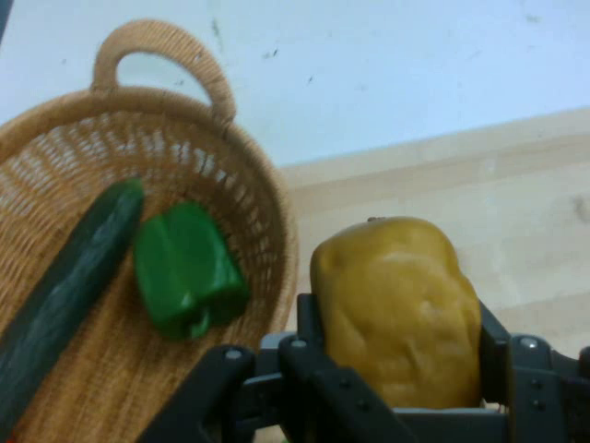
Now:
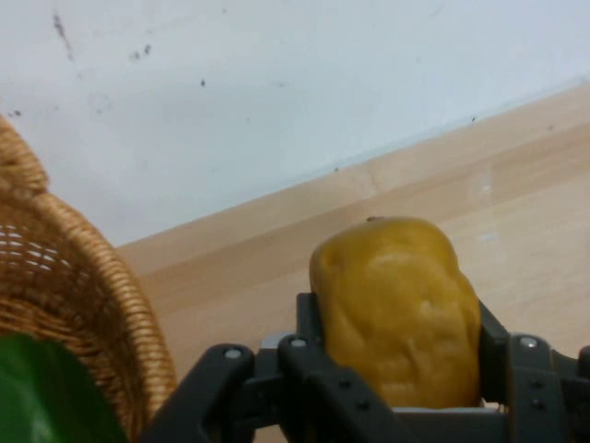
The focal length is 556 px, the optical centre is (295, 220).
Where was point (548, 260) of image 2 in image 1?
[524, 216]
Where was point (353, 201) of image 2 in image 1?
[404, 164]
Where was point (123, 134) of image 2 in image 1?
[256, 105]
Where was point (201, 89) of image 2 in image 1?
[311, 83]
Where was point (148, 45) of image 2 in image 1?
[278, 51]
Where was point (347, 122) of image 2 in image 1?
[406, 116]
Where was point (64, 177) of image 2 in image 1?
hidden
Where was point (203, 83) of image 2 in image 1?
[312, 80]
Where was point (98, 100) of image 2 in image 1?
[240, 81]
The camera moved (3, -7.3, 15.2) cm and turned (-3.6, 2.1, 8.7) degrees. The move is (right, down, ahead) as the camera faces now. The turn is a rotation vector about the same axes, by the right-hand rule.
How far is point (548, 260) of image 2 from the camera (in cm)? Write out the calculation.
Match in image 1: (524, 216)
Lens distortion: small
With the camera's turn undone = (524, 216) rotated by (3.6, -2.1, -8.7) degrees = (496, 149)
Shift in y = 149 - 260 = -111 px
Pixels from centre = 149 - 220 = -71 px
Depth = (focal length × move down - pixels from centre × move ahead) / shift = (556 × (-7.3) - (-71) × 15.2) / (-111) = (-4058.8 - (-1079.2)) / (-111) = -2979.6 / (-111) = 26.8 cm
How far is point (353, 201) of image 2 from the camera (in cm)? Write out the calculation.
Match in image 1: (404, 164)
Lens distortion: small
With the camera's turn undone = (404, 164) rotated by (3.6, -2.1, -8.7) degrees = (372, 115)
Shift in y = 115 - 201 = -86 px
Pixels from centre = 115 - 220 = -105 px
Depth = (focal length × move down - pixels from centre × move ahead) / shift = (556 × (-7.3) - (-105) × 15.2) / (-86) = (-4058.8 - (-1596)) / (-86) = -2462.8 / (-86) = 28.6 cm
